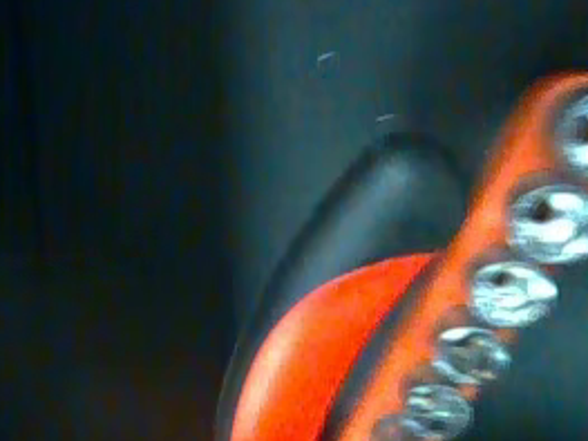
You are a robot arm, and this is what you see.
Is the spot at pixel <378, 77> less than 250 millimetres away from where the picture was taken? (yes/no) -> Yes.
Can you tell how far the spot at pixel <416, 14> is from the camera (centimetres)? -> 13.2
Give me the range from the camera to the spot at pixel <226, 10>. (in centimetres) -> 13.1
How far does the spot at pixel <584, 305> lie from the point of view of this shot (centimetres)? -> 15.2
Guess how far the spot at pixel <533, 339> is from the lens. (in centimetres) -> 15.4
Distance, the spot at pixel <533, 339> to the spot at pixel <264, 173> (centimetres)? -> 6.6
